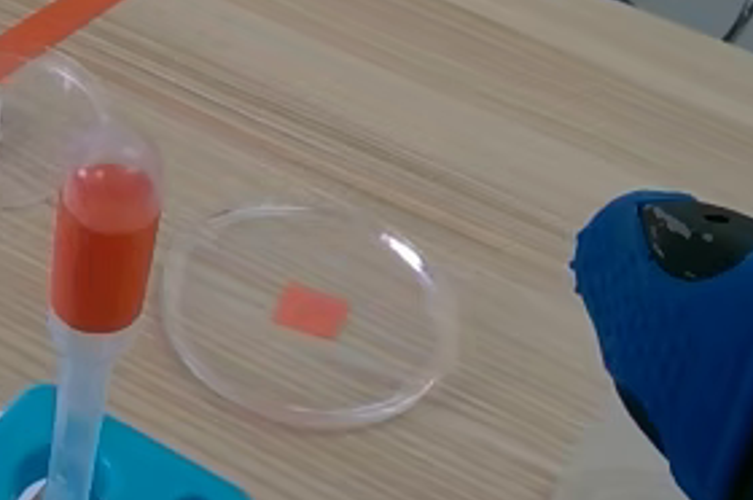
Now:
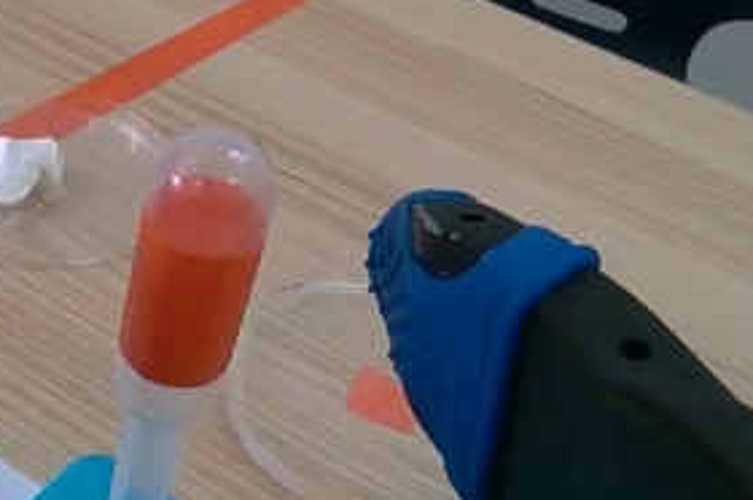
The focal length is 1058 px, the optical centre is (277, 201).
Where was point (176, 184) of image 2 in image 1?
[82, 175]
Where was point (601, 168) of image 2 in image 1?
[512, 79]
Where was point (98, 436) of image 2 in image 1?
[49, 364]
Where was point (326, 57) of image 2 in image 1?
out of view
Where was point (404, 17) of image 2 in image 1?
out of view
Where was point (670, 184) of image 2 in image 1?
[578, 91]
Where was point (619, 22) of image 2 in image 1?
out of view
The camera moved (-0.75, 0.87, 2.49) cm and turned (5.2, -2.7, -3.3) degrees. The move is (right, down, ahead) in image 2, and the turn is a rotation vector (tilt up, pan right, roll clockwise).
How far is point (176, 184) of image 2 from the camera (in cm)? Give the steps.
Same point in image 1: (82, 175)
Lens distortion: small
Corrected for the turn = (82, 175) rotated by (-5.2, 2.7, 3.3) degrees = (132, 261)
Disparity in y = 261 - 184 = 77 px
Pixels from centre = 261 - 201 = 60 px
Depth = (focal length * move down - pixels from centre * move ahead) / disparity = (1058 * 0.87 - 60 * 2.49) / 77 = (920.46 - 149.4) / 77 = 771.06 / 77 = 10.0 cm
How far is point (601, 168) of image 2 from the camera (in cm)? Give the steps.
Same point in image 1: (512, 79)
Lens distortion: small
Corrected for the turn = (512, 79) rotated by (-5.2, 2.7, 3.3) degrees = (567, 190)
Disparity in x = 567 - 601 = -34 px
Pixels from centre = 567 - 277 = 290 px
Depth = (focal length * move right - pixels from centre * move ahead) / disparity = (1058 * (-0.75) - 290 * 2.49) / (-34) = (-793.5 - 722.1) / (-34) = -1515.6 / (-34) = 44.6 cm
